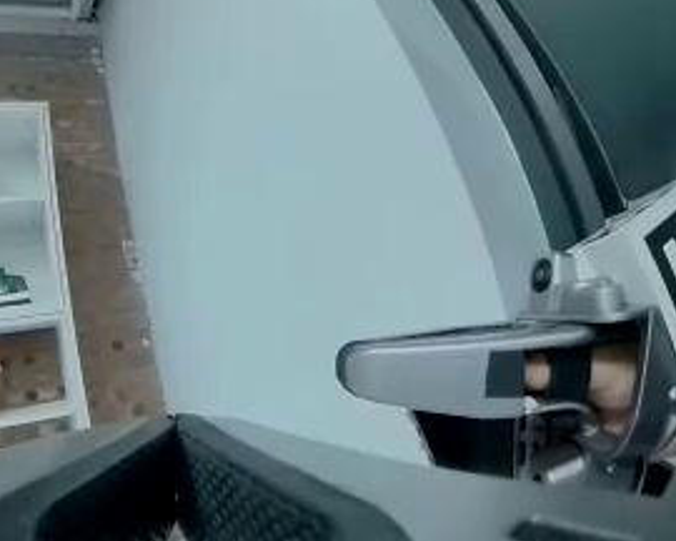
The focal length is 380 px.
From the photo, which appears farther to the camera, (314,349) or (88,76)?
(88,76)

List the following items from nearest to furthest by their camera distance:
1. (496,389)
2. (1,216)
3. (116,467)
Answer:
(116,467) < (496,389) < (1,216)

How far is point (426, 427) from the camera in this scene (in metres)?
0.208

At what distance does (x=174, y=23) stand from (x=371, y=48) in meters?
0.681

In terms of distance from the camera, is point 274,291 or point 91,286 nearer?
point 274,291

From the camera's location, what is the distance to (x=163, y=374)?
1.173 meters

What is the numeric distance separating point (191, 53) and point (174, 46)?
11.1 centimetres

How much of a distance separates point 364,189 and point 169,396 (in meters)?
1.000

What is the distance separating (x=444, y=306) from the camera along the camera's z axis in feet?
1.601

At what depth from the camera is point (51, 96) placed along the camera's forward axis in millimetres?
1088

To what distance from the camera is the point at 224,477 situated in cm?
8.5

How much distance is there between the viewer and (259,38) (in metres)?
0.630

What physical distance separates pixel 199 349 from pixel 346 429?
19.64 inches

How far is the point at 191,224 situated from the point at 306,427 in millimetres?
551

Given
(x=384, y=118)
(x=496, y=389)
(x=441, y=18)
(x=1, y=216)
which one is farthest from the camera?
(x=1, y=216)

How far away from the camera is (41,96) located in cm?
105.8

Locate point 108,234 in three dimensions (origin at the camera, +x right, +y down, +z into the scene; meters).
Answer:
(-0.797, -0.124, 1.165)

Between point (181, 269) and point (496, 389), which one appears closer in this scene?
point (496, 389)

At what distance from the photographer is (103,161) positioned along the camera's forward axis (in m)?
1.203

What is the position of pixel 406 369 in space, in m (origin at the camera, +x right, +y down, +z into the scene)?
(0.030, 0.041, 0.169)

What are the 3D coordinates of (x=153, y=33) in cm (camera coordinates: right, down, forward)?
(-50.1, -72.9, 91.9)

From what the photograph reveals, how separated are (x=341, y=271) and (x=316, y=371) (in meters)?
0.190

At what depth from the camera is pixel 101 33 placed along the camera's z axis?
50.32 inches
